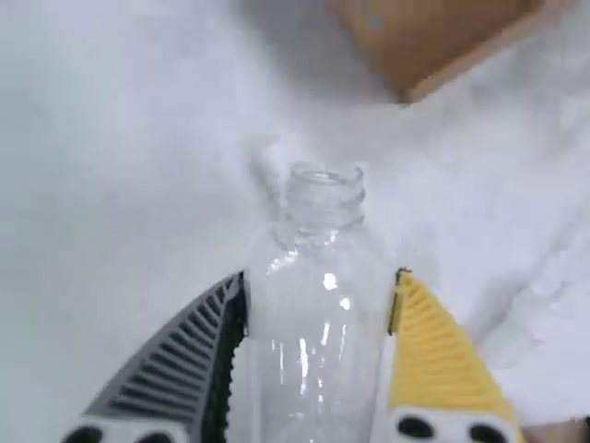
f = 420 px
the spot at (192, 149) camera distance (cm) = 22.0
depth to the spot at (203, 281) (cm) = 23.8
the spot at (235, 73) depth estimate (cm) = 20.5
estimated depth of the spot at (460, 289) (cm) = 21.8
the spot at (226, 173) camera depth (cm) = 22.1
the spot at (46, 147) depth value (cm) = 23.7
